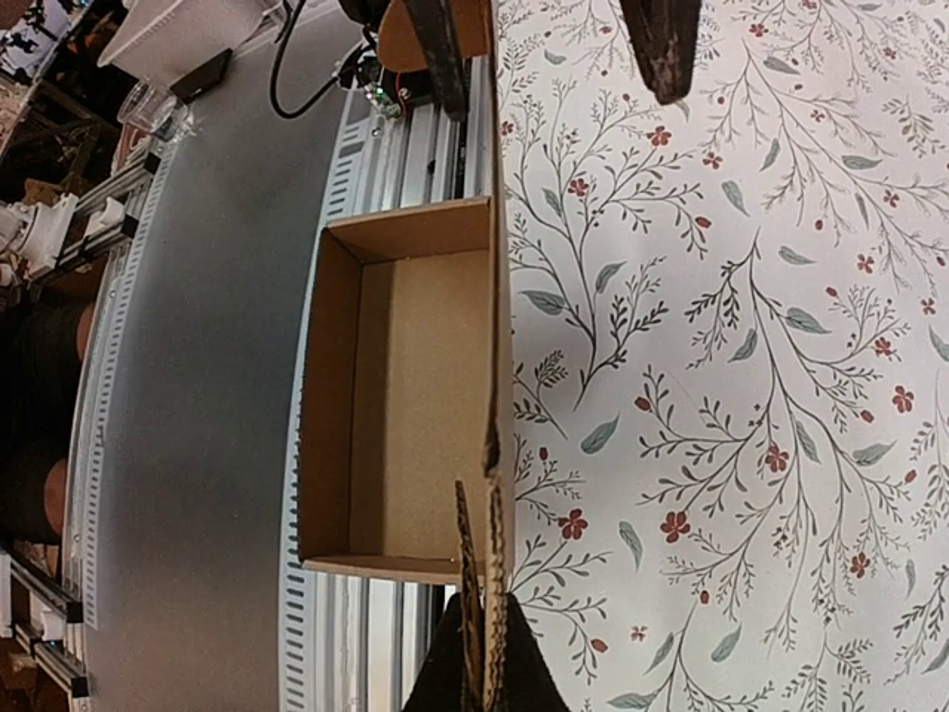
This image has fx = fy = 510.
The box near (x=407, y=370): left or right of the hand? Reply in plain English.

My answer: left.

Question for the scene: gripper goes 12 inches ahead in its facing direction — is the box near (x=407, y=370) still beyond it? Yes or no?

no

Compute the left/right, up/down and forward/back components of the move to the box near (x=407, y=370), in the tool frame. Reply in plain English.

Go 1.5 inches to the left, 1.5 inches down and 7.4 inches forward.

